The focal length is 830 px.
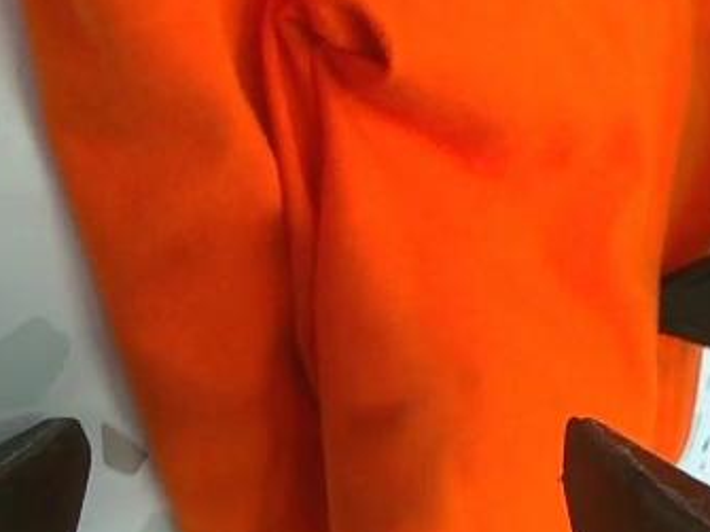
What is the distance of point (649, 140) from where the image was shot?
7.61 inches

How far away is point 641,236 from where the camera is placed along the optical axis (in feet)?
0.65

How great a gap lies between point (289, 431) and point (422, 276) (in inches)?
1.62

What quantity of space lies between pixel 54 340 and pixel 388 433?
0.06m

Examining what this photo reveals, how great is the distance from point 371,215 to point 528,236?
0.05 meters

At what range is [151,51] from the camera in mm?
123

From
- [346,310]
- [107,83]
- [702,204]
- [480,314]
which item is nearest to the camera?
[107,83]

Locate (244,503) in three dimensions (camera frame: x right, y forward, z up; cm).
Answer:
(-2.2, 16.7, -4.8)

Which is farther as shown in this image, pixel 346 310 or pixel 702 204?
pixel 702 204

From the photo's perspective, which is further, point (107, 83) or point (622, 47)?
point (622, 47)

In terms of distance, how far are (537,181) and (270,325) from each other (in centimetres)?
6.8

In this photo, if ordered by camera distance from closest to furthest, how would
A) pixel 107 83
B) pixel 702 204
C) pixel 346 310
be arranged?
pixel 107 83 < pixel 346 310 < pixel 702 204

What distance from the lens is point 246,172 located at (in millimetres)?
141

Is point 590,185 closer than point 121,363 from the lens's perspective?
No

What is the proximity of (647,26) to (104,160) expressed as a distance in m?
0.12

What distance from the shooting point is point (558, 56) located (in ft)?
0.54

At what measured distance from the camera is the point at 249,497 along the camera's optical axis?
0.17 m

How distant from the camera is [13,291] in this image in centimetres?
13.9

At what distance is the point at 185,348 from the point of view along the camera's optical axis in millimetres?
150

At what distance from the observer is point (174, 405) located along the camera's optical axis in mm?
154

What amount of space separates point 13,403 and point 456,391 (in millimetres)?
83

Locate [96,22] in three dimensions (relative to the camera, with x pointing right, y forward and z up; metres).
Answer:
(-0.037, 0.119, 0.035)

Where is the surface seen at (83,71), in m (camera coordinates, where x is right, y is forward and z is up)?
(-0.041, 0.127, 0.030)
